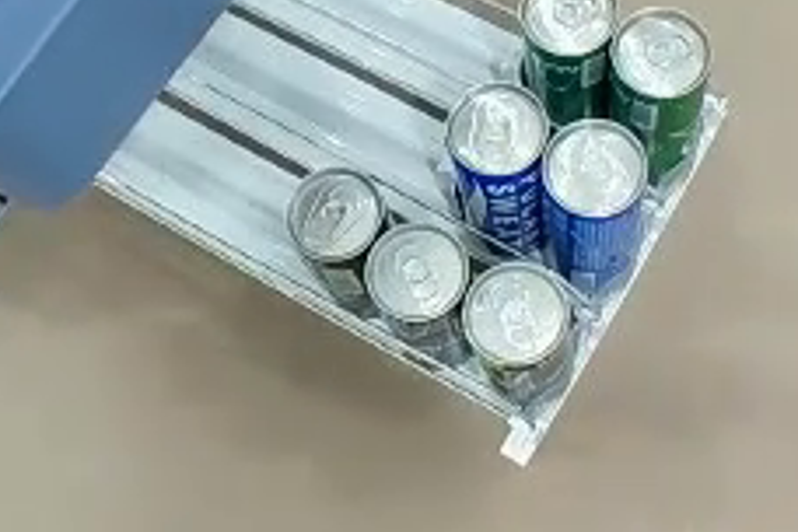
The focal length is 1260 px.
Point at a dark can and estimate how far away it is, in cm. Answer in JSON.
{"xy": [502, 131], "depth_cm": 61.9}
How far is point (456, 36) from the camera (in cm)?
79.4
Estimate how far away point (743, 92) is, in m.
0.750
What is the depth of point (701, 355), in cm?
69.9
